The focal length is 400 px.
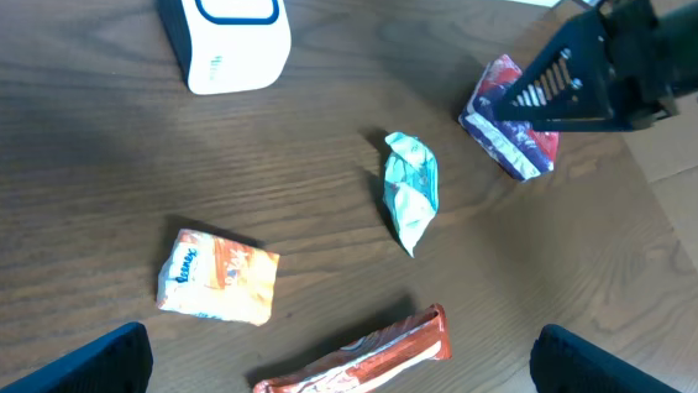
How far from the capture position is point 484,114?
497mm

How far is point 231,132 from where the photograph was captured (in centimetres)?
35.1

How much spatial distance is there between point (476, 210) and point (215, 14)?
0.351 m

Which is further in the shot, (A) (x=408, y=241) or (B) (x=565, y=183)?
(B) (x=565, y=183)

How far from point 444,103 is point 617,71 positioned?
281 millimetres

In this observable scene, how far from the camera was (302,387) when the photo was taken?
0.277 m

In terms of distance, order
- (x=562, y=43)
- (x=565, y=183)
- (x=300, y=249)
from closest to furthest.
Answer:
(x=562, y=43) → (x=300, y=249) → (x=565, y=183)

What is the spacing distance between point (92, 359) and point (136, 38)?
334 mm

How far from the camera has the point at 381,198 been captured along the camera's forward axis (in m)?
0.415

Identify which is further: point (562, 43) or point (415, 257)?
point (415, 257)

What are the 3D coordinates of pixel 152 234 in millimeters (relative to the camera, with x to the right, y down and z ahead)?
(-142, 27, 286)

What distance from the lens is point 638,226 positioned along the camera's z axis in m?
0.708

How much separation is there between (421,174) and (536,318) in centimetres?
24.2

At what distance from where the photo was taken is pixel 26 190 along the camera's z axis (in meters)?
0.255

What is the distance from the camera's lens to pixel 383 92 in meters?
0.479

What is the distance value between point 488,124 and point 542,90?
20.3 centimetres

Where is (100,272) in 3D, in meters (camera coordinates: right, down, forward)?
(-0.165, 0.050, 0.260)

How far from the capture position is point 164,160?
31.1 cm

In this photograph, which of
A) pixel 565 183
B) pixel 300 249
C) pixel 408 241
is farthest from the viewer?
pixel 565 183

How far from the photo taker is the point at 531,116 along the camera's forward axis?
0.298 meters

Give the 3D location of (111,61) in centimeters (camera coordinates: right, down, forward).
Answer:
(-19.0, -10.8, 31.7)

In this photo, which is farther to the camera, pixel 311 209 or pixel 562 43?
pixel 311 209

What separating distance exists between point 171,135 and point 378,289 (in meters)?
0.224
